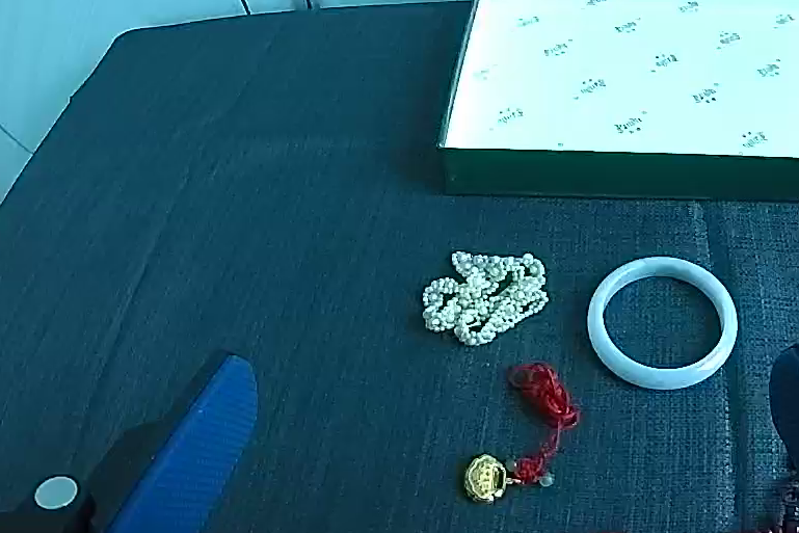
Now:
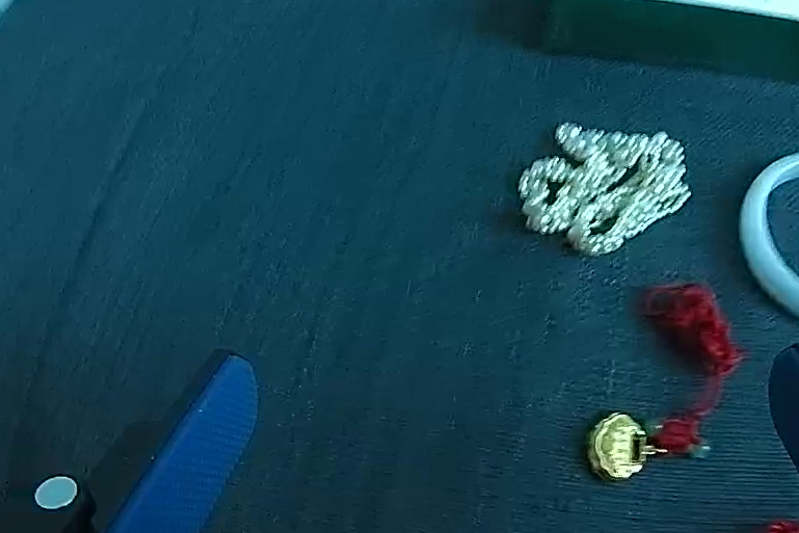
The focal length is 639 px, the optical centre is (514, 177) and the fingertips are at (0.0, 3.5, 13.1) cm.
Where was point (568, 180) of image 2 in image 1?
[456, 293]
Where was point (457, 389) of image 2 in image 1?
[376, 440]
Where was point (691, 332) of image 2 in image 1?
[539, 399]
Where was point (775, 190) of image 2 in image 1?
[619, 291]
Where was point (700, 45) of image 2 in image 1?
[567, 181]
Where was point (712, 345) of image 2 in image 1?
[554, 407]
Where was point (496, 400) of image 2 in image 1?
[404, 448]
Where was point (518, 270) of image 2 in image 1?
[421, 357]
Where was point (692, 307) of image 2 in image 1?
[540, 380]
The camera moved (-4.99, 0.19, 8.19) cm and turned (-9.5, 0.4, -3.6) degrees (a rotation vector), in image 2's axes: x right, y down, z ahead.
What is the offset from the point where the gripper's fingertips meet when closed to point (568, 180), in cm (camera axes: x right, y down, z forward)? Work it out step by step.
In image 1: (456, 293)
Lens distortion: small
Corrected for the turn = (456, 293) rotated by (9.5, -0.4, 3.6) degrees = (449, 182)
Shift in x = 449 − 568 = -119 px
Pixels from centre = 449 − 514 = -65 px
Depth = (focal length × move right − pixels from centre × move ahead) / shift = (639 × (-4.99) − (-65) × 8.19) / (-119) = (-3188.61 − (-532.35)) / (-119) = -2656.26 / (-119) = 22.3 cm
Right of the camera = (x − centre x) × depth / focal length = (568 − 514) × 22.3 / 639 = 1.9 cm
Down from the camera = (y − centre y) × depth / focal length = (180 − 177) × 22.3 / 639 = 0.1 cm
From the fingertips = (right, down, depth) − fingertips = (1.9, 0.1, 22.3) − (0.0, 3.5, 13.1) = (1.9, -3.4, 9.2) cm
Between the fingers? no
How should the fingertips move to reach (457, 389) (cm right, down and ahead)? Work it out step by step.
In image 1: (376, 440)
Lens distortion: too large to triangulate
Depth ≈ 18.6 cm
Right of the camera ≈ -1.7 cm
Down from the camera ≈ 6.4 cm
From the fingertips = (right, down, depth) − fingertips = (-1.7, 6.4, 18.6) − (0.0, 3.5, 13.1) = (-1.7, 2.9, 5.5) cm
Between the fingers? no
